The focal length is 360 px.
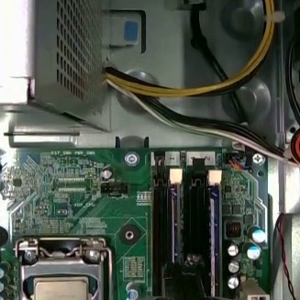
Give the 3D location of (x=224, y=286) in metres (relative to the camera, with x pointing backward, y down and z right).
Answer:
(-0.201, 0.075, 0.041)

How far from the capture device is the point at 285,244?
226 mm

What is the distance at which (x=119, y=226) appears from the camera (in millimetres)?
211

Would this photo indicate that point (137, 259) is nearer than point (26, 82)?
No

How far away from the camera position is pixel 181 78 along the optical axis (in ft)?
0.72

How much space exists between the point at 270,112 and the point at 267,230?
0.07 m

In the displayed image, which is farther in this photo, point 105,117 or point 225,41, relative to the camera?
point 225,41

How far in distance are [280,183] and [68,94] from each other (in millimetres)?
161

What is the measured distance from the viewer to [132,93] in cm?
19.9

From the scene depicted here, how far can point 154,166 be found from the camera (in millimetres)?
209

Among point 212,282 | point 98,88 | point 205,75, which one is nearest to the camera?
point 98,88

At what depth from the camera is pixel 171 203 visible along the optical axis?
0.20 meters

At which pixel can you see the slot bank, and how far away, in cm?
[187,215], 20.2 cm

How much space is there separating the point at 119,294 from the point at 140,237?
3.5 cm

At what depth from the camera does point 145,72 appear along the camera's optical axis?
0.724 ft

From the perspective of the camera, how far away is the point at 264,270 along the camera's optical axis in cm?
20.8

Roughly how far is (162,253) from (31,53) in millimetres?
161

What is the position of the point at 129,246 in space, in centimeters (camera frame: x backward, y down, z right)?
(-21.1, 5.5, -1.1)
